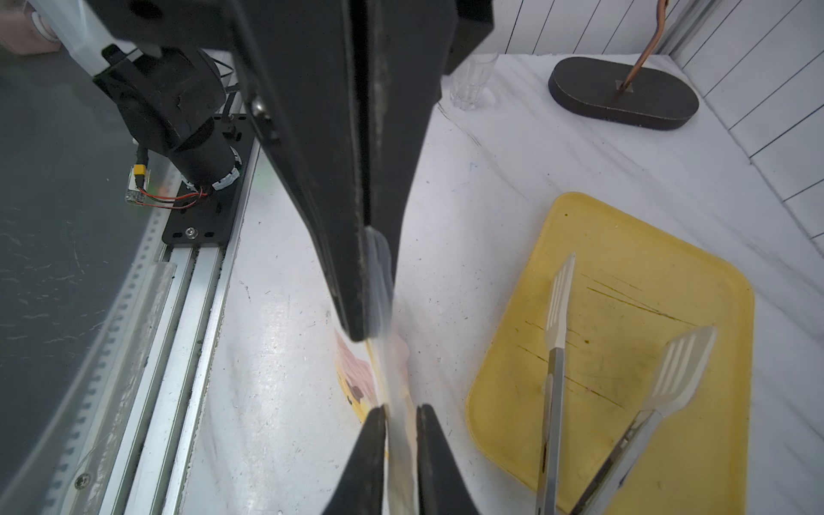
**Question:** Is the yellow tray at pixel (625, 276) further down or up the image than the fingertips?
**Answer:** up

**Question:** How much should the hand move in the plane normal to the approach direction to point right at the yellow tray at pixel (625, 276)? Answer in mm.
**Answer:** 251 right; 74 down

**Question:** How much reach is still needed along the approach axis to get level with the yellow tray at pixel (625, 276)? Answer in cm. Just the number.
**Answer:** 22.1

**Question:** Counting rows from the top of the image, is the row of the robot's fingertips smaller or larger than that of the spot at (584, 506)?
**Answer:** smaller

